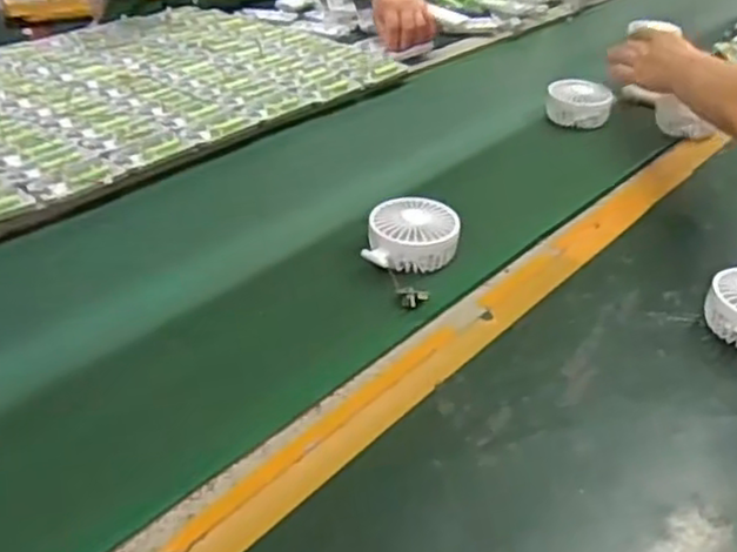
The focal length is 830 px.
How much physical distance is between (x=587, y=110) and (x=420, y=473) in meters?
0.685

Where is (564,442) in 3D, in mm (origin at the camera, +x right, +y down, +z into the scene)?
(148, 126, 613)

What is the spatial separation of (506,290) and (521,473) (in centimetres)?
21.2

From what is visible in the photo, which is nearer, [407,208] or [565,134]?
[407,208]

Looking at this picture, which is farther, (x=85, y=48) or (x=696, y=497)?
(x=85, y=48)

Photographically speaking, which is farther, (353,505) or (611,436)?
(611,436)

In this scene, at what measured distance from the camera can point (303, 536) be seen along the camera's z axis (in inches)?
21.20

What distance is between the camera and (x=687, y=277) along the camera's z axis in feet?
2.602

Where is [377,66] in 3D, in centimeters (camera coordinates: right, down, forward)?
(1.5, -30.8, 121.8)

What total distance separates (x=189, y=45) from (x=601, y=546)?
3.198ft

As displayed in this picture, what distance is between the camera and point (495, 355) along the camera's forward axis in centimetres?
69.5

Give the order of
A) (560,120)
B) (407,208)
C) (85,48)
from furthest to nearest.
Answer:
(85,48) → (560,120) → (407,208)

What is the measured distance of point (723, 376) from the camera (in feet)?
2.261

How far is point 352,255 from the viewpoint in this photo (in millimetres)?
792

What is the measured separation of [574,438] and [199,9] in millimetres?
1058

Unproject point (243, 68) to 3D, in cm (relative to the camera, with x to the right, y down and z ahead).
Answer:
(-17.3, -29.0, 117.5)

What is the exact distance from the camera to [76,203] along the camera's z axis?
878 mm

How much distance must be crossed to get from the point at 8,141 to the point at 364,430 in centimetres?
59.4

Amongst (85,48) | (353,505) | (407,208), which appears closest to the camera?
(353,505)

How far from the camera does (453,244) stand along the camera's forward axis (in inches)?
31.63

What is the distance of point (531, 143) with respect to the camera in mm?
1090

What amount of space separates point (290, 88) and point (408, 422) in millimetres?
637

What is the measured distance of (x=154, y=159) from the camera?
0.952m
